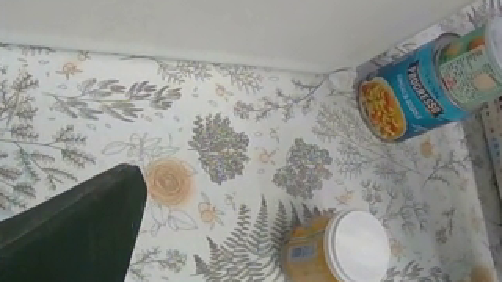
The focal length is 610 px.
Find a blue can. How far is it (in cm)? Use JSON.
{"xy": [438, 83], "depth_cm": 57.7}
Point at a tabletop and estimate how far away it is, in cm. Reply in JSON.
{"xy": [65, 115], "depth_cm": 45.7}
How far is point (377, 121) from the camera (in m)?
0.643
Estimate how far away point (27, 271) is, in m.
0.096
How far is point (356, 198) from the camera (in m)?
0.614
